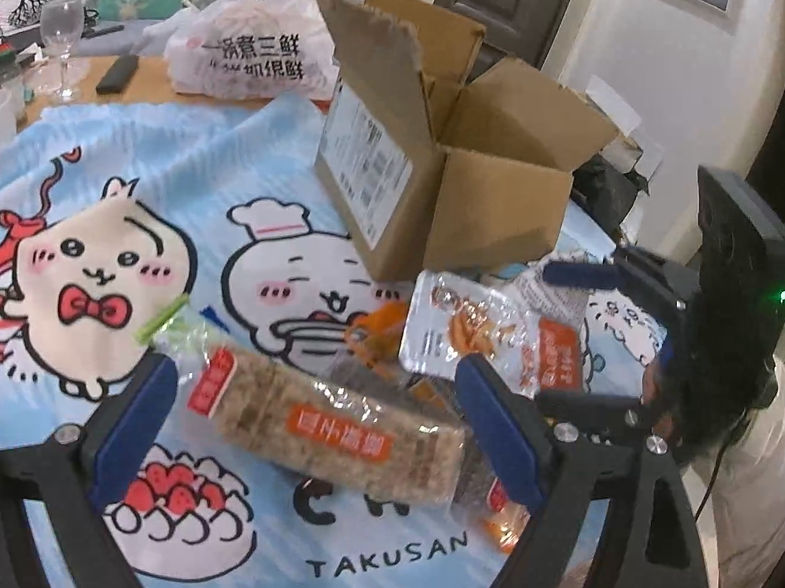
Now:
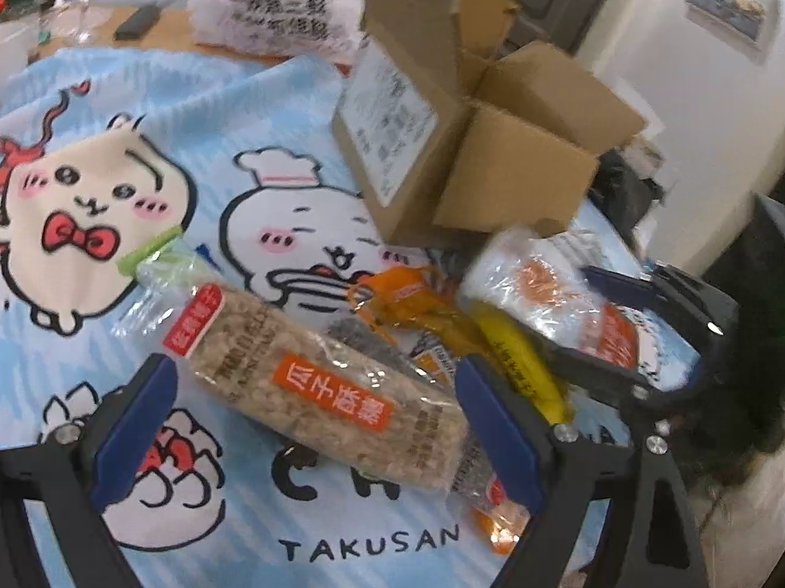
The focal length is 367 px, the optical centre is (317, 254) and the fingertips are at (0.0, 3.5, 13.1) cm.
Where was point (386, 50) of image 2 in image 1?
[359, 96]
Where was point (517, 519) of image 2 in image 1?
[518, 521]
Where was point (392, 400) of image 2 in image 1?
[392, 433]
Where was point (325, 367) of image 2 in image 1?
[330, 411]
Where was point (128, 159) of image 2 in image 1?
[127, 226]
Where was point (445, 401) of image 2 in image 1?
[441, 427]
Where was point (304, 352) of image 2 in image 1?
[310, 400]
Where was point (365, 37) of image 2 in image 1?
[339, 78]
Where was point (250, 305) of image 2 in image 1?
[259, 364]
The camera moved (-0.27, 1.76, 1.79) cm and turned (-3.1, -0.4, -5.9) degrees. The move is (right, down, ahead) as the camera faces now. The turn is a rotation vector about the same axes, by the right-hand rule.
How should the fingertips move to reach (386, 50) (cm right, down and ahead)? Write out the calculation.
Match in image 1: (359, 96)
Lens distortion: too large to triangulate
Estimated depth ≈ 22.8 cm
Right of the camera ≈ 4.8 cm
Down from the camera ≈ -14.5 cm
From the fingertips = (right, down, depth) − fingertips = (4.8, -14.5, 22.8) − (0.0, 3.5, 13.1) = (4.8, -18.0, 9.7) cm
Between the fingers? no
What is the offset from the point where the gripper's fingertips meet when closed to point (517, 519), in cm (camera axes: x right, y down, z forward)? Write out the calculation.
Match in image 1: (518, 521)
Lens distortion: too large to triangulate
Estimated depth ≈ 12.3 cm
Right of the camera ≈ 9.7 cm
Down from the camera ≈ 12.9 cm
From the fingertips = (right, down, depth) − fingertips = (9.7, 12.9, 12.3) − (0.0, 3.5, 13.1) = (9.7, 9.4, -0.8) cm
Between the fingers? no
